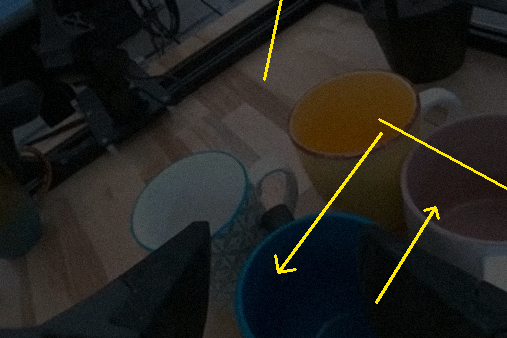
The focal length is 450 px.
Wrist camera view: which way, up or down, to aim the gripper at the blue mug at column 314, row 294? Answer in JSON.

{"value": "down"}

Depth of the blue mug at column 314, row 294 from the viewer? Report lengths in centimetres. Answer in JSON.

{"value_cm": 28}

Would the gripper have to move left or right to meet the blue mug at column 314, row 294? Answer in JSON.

{"value": "right"}

